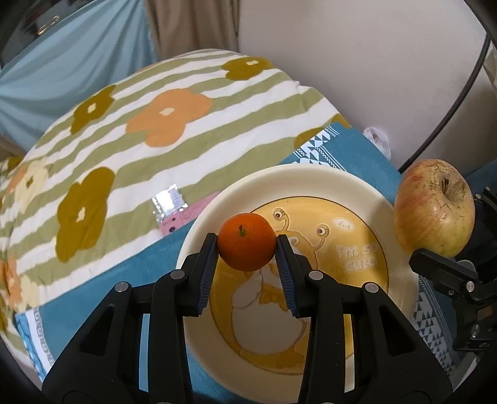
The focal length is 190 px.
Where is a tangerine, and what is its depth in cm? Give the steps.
Pixel: (247, 241)
Endpoints: (217, 242), (276, 242)
Size in the image = 276 - 217 = 59 px
True size ≈ 3.5 cm
Distance from the camera = focal length * true size / size in the image = 190 * 3.5 / 59 = 11.3 cm
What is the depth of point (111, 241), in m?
0.328
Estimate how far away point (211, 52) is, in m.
0.825
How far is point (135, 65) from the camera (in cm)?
89.9
